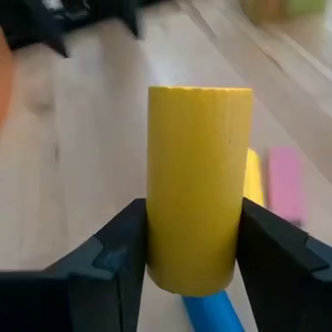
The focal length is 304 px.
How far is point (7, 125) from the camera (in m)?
0.420
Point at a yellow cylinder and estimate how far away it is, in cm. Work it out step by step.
Pixel: (198, 184)
Edge pixels: (196, 295), (200, 88)
Size in the image = sqrt((200 - 196)^2 + (295 - 88)^2) = 207 px
True size: about 6.1 cm
Depth = focal length * true size / size in the image = 304 * 6.1 / 207 = 9.0 cm
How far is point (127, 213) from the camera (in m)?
0.092
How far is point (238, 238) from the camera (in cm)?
9.4
